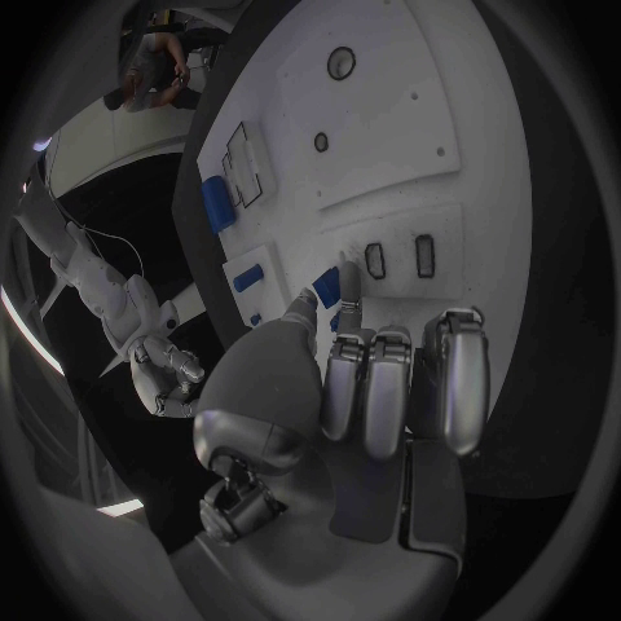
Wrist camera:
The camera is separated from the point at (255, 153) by 14.1cm.
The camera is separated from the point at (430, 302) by 12.0cm.
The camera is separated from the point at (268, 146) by 14.7cm.
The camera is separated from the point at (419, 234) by 9.9cm.
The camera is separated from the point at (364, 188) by 10.8cm.
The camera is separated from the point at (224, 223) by 21.5cm.
